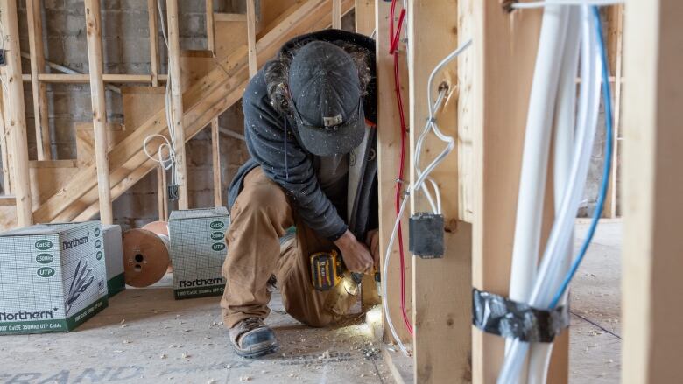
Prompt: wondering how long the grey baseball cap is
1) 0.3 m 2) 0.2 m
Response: 1)

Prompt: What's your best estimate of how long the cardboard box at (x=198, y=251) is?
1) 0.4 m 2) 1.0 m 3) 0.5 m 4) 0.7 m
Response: 1)

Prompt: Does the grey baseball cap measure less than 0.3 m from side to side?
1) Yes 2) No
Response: 1)

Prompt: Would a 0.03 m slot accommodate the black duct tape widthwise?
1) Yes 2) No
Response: 2)

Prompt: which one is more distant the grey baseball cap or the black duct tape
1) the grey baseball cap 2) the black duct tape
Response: 1)

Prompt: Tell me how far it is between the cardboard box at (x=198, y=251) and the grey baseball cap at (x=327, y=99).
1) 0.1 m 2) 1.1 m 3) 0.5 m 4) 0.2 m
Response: 2)

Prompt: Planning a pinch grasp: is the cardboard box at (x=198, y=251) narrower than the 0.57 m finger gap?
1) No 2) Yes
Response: 2)

